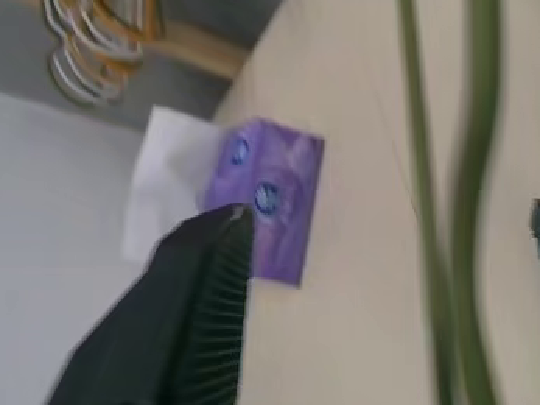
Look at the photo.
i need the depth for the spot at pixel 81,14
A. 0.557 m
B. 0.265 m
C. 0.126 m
A.
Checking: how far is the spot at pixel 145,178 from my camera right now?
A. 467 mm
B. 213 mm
A.
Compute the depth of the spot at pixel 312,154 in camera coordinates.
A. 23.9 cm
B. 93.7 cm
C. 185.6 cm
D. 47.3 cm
D.
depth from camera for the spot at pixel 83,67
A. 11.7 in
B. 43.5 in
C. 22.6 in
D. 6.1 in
C.
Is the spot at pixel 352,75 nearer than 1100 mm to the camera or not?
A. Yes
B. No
A.
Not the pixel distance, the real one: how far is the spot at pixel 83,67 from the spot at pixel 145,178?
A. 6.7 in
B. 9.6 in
A.
